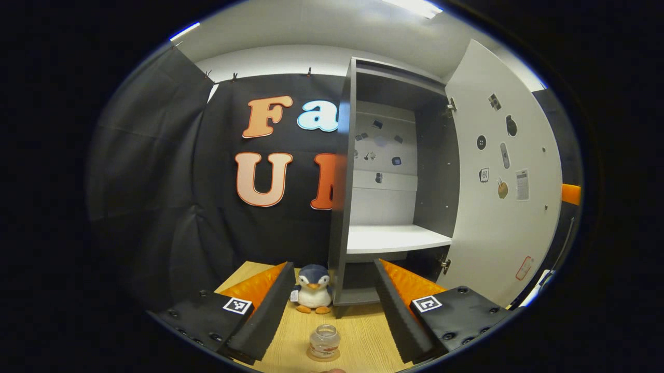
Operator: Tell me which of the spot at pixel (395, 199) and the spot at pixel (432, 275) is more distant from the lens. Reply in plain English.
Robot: It's the spot at pixel (395, 199).
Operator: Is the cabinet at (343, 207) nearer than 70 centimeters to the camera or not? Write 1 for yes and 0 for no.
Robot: 1
